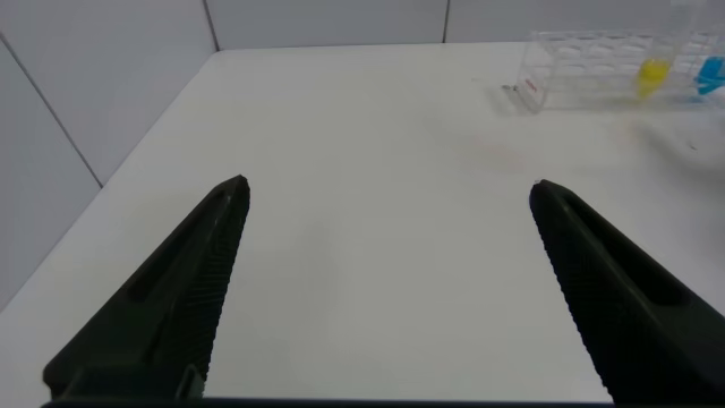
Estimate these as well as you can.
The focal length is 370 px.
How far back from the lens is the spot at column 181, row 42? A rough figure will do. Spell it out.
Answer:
fifty-two centimetres
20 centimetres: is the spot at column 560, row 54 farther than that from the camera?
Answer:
yes
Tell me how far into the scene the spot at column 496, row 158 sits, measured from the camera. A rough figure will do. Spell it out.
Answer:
thirty-eight centimetres
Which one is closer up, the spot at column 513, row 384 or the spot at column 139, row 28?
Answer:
the spot at column 513, row 384
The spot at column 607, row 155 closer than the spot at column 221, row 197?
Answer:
no
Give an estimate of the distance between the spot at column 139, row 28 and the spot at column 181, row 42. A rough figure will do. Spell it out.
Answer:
nine centimetres
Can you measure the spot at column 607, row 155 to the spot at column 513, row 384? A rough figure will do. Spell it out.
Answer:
twenty-seven centimetres
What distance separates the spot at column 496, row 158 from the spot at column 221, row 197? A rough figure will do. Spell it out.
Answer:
thirty-four centimetres
